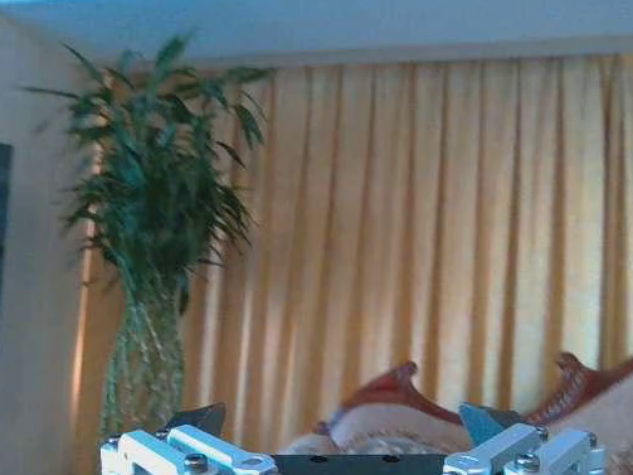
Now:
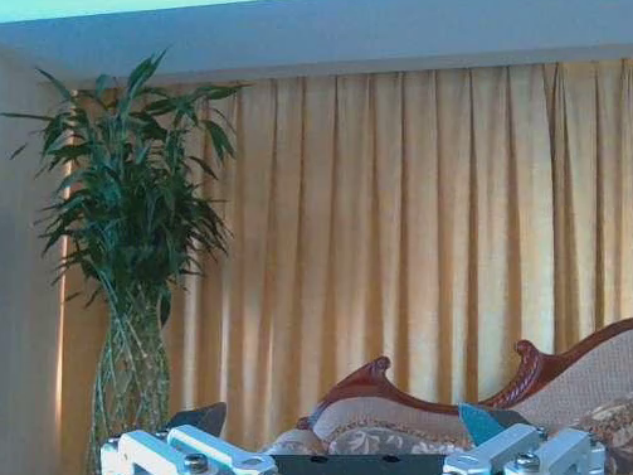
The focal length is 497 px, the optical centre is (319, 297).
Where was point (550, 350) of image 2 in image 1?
[595, 366]
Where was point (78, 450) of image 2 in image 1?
[91, 439]
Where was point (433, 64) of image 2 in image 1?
[477, 53]
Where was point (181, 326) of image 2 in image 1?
[201, 319]
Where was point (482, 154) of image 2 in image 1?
[528, 150]
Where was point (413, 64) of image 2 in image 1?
[457, 53]
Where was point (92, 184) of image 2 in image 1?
[114, 166]
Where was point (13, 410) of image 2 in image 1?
[28, 395]
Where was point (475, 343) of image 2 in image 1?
[510, 353]
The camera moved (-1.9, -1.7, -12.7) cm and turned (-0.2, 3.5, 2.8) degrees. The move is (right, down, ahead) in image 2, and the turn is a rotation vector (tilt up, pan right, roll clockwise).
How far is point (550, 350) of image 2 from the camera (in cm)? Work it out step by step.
Same point in image 1: (595, 366)
Lens distortion: small
Corrected for the turn = (595, 366) rotated by (0.2, -3.5, -2.8) degrees = (559, 350)
Shift in x = 559 - 550 = 9 px, too small to triangulate
Estimated depth: about 236.0 cm
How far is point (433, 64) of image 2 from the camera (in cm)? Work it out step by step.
Same point in image 1: (477, 53)
Lens distortion: small
Corrected for the turn = (477, 53) rotated by (0.2, -3.5, -2.8) degrees = (433, 48)
Shift in y = 48 - 64 = -16 px
Pixels from centre = 48 - 297 = -249 px
Depth = (focal length * move down - pixels from centre * move ahead) / shift = (497 * (-1.7) - (-249) * (-12.7)) / (-16) = (-844.9 - 3162.3) / (-16) = -4007.2 / (-16) = 250.4 cm
